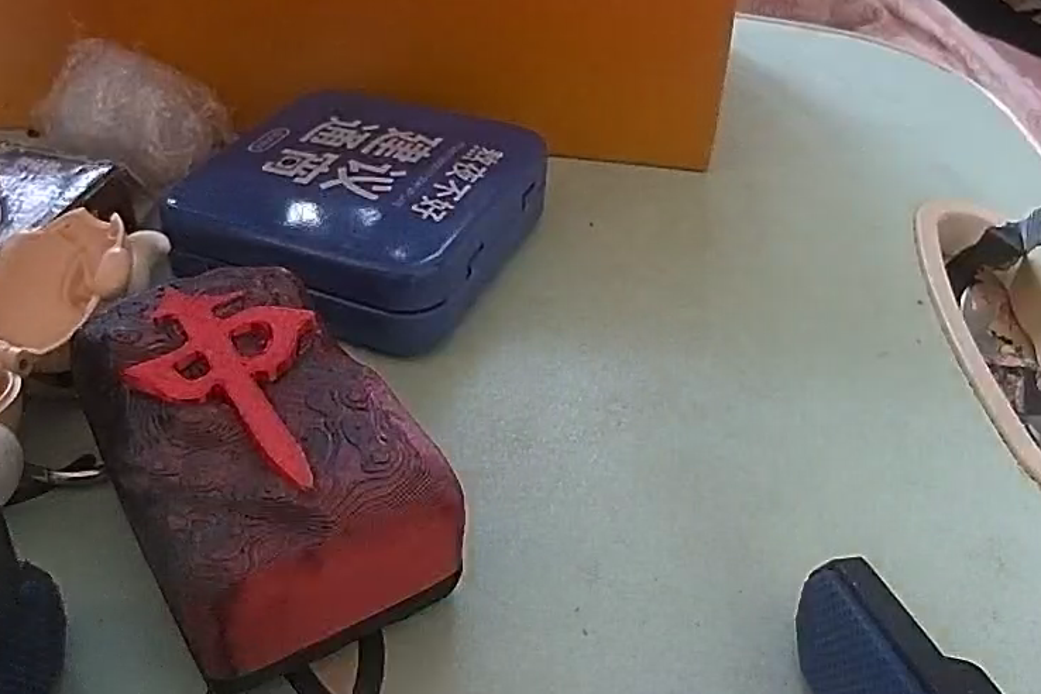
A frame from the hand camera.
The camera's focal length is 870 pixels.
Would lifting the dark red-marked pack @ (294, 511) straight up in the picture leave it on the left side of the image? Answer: Yes.
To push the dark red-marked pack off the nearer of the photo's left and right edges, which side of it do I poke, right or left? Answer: Right.
